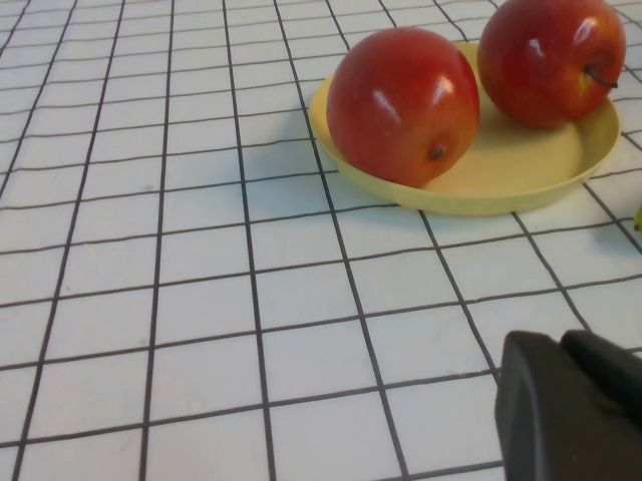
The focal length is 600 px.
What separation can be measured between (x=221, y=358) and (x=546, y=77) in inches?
9.08

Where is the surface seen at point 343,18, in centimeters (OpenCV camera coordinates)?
(2.2, -19.3, 51.2)

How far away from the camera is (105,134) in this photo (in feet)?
1.295

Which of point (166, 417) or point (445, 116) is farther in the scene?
point (445, 116)

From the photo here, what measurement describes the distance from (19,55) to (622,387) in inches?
20.44

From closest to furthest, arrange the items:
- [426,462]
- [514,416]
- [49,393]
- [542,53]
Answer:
[514,416]
[426,462]
[49,393]
[542,53]

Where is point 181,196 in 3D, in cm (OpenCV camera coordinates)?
(-7.7, -2.9, 34.2)

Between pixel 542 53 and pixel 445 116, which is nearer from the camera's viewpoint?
pixel 445 116

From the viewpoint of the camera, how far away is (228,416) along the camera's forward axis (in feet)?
0.780

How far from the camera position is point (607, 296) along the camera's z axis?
0.274 meters

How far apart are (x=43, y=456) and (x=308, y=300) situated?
0.405 feet

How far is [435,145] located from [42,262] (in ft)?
0.673

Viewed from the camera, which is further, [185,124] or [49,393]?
[185,124]

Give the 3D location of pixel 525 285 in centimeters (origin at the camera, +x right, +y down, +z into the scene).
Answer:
(9.6, 1.7, 28.0)

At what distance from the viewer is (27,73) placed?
1.523ft

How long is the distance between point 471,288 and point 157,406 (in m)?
0.147

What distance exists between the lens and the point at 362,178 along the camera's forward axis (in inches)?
12.59

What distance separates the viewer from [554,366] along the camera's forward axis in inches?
3.73

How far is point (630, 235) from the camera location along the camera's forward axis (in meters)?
0.300

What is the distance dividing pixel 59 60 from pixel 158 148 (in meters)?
0.165

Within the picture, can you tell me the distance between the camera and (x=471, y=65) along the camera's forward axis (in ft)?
1.378

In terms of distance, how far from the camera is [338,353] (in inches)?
10.11

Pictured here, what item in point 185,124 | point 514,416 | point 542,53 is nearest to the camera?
point 514,416
